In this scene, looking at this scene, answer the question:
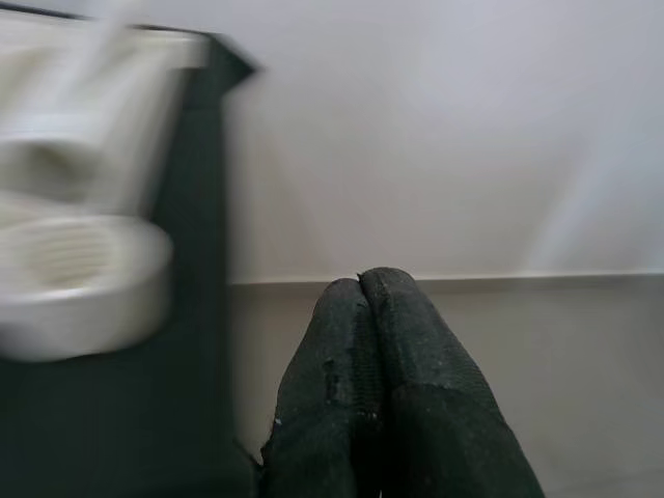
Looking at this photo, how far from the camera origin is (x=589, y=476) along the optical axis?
0.888m

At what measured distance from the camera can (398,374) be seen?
6.5 centimetres

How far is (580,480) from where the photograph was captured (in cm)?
87.9
